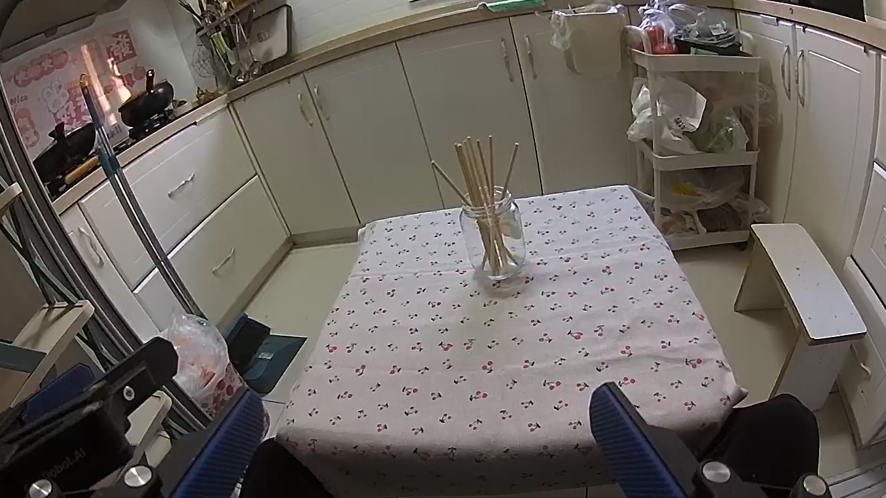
Query: For the jar near (x=491, y=228), is its width over 38 mm? Reply YES or NO.
Result: YES
Query: Tell me the distance from the camera to the jar near (x=491, y=228). (in mm) Answer in a sentence.
Result: The z-distance from the camera to the jar near (x=491, y=228) is 523 mm.
Query: How far from the camera would you say the plastic bag near (x=203, y=376) is, in mm? Answer in a sentence.
Result: From the look of it, the plastic bag near (x=203, y=376) is 826 mm from the camera.
